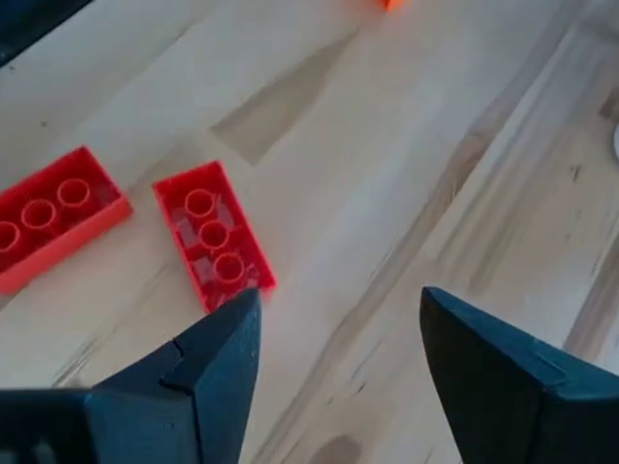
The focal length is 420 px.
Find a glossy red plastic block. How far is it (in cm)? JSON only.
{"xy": [41, 219], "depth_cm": 17.9}
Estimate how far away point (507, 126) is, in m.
0.25
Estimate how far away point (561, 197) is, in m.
0.24
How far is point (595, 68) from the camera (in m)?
0.28
